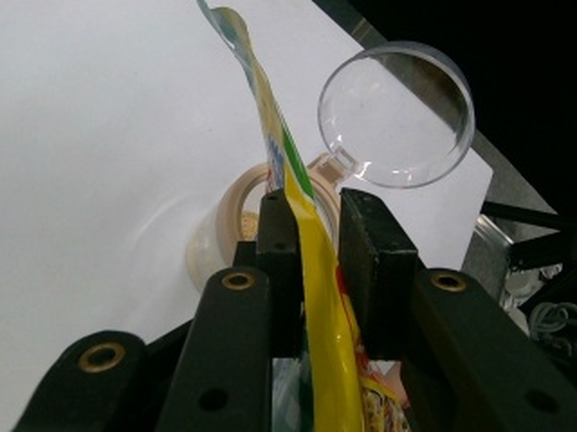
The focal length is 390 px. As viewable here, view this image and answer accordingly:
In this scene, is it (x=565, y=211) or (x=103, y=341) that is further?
(x=565, y=211)

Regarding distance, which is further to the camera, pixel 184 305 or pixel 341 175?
pixel 184 305

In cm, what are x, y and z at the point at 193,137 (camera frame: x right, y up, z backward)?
(-7.6, 6.3, -31.4)

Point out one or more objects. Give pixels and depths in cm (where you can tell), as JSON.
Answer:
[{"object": "clear plastic scoop cup", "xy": [395, 112]}, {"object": "beige tape roll", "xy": [226, 225], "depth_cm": 20.5}]

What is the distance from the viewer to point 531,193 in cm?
154.8

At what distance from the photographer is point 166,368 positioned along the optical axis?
0.225ft

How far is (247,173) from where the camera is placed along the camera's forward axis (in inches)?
8.61

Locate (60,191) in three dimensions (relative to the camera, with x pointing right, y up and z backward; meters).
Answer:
(-0.153, 0.016, -0.257)

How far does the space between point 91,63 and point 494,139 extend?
4.489ft

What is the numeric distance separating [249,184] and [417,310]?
0.154 metres

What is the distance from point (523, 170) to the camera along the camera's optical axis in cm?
138.4

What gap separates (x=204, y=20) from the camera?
0.353 metres

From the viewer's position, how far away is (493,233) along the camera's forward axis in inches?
60.67

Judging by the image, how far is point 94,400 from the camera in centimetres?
5.1

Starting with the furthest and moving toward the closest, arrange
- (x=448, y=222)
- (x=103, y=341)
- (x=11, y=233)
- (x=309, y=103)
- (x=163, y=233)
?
(x=448, y=222)
(x=309, y=103)
(x=163, y=233)
(x=11, y=233)
(x=103, y=341)

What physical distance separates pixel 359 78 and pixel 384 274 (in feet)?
0.471

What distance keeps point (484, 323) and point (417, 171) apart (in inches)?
6.35

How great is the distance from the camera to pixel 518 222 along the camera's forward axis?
1.428 meters
